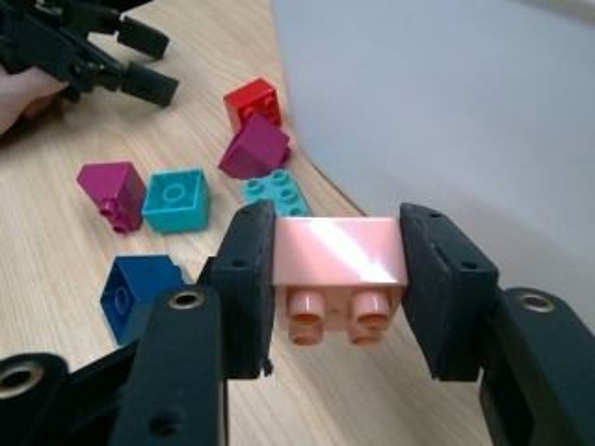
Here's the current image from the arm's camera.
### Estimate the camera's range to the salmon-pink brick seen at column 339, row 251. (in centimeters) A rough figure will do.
10 cm

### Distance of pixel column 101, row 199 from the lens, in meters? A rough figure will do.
0.23 m

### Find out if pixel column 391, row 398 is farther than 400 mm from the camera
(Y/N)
N

